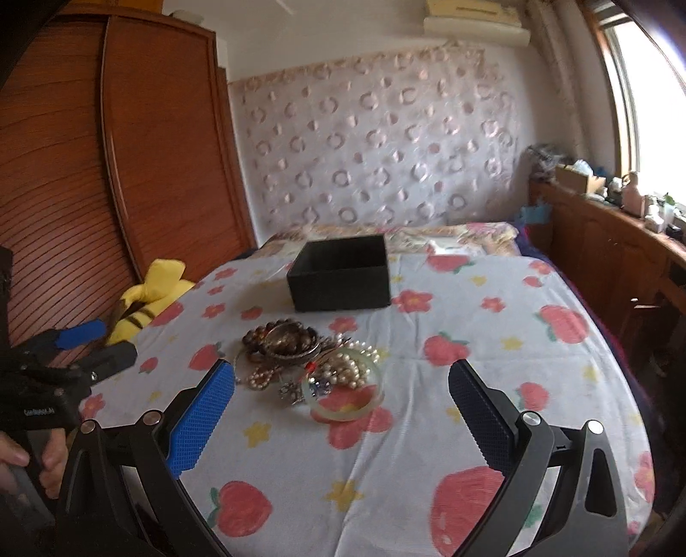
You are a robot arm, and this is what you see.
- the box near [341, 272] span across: 12.4 cm
